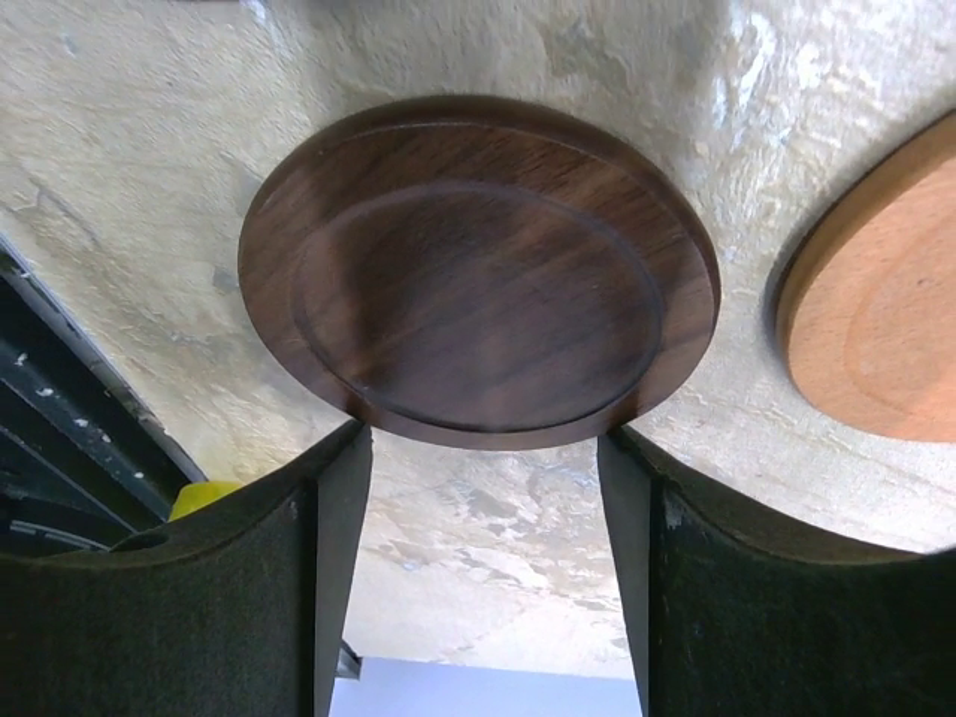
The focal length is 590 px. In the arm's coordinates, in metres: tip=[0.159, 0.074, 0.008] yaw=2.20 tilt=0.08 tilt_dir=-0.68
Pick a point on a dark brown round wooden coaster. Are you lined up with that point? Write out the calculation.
Dark brown round wooden coaster: pixel (472, 269)
Where the gripper would land: (483, 428)
Error right in the image ≈ 0.000 m
Error up in the image ≈ 0.062 m
Image right, in the arm's axes = (cos(yaw), sin(yaw)) = (cos(2.20), sin(2.20)) = (-0.589, 0.808)
Image up, in the arm's axes = (-sin(yaw), cos(yaw)) = (-0.808, -0.589)
Move = error right · image right + error up · image up = 0.000 · (-0.589, 0.808) + 0.062 · (-0.808, -0.589) = (-0.050, -0.037) m
Target = tip + move = (0.159, 0.074) + (-0.050, -0.037) = (0.109, 0.037) m
Distance to move = √((-0.050)² + (-0.037)²) = 0.062 m
Lined up (within 0.02 m)? 0.062 ≥ 0.02, so no
